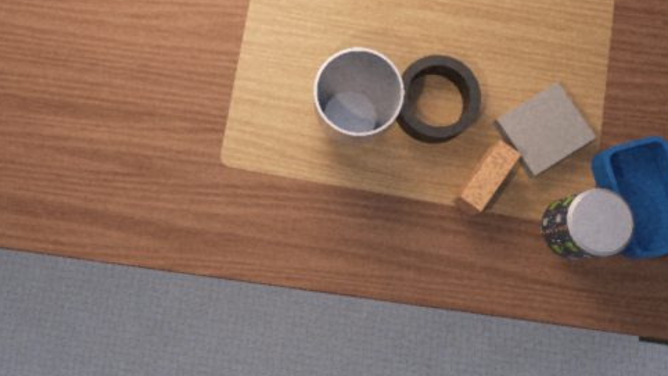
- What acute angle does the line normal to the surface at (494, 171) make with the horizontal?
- 90°
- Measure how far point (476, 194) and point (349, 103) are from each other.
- 19.4 cm
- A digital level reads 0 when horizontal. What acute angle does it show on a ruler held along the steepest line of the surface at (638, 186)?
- 0°
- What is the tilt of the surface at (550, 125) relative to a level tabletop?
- 0°
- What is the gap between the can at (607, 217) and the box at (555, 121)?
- 3.9 cm
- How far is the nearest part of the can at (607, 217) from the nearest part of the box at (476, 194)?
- 6.8 cm
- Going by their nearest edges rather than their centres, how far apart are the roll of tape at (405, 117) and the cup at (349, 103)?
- 1.1 cm
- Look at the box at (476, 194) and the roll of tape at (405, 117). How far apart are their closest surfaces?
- 3.8 cm
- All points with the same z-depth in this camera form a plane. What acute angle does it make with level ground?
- 7°
